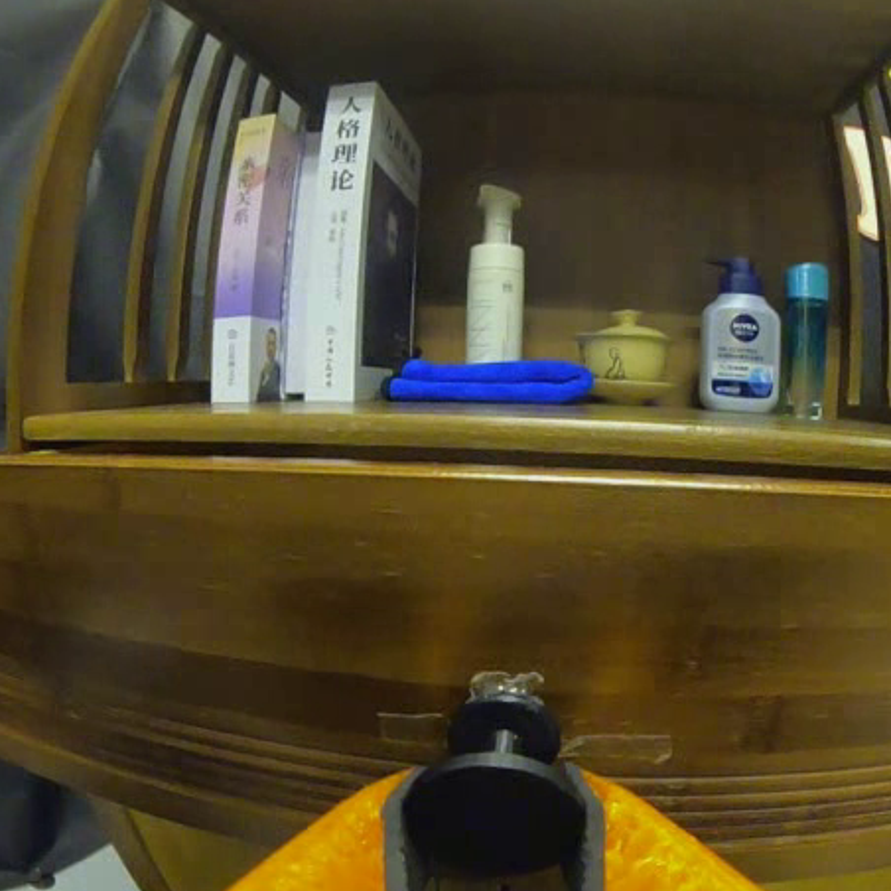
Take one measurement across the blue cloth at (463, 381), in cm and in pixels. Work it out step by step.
Physical size ≈ 13.2 cm
Opposite edges: (391, 381), (592, 381)
Apparent size = 592 − 391 = 201 px
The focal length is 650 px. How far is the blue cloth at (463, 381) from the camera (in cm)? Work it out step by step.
Depth = focal length × physical size ÷ apparent size = 650 × 13.2 ÷ 201 = 42.7 cm
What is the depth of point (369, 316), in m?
0.402
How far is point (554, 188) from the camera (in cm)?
52.1
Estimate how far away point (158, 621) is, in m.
0.160
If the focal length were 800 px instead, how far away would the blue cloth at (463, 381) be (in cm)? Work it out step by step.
Depth = focal length × physical size ÷ apparent size = 800 × 13.2 ÷ 201 = 52.5 cm
